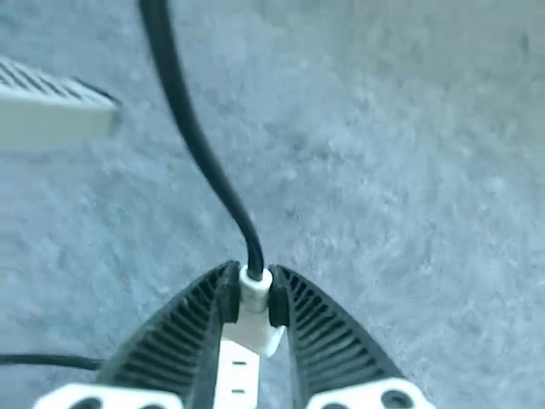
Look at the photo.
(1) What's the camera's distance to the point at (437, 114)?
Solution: I'd say 230 millimetres.
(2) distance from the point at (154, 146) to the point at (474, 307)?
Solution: That's roughly 196 millimetres.
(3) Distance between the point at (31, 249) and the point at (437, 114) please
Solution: They're about 243 millimetres apart.
